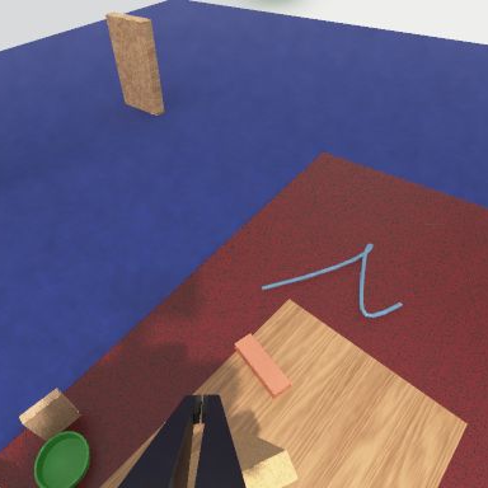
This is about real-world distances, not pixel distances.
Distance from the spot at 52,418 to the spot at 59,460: 0.05 meters
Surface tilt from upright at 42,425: 0°
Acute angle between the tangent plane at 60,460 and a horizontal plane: 0°
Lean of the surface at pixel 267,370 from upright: 89°
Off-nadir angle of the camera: 44°
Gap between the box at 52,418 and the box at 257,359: 0.20 meters
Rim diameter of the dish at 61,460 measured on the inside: 0.05 meters
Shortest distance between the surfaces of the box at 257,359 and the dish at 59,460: 0.19 meters
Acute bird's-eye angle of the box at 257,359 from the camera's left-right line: 53°
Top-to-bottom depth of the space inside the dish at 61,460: 0.01 meters
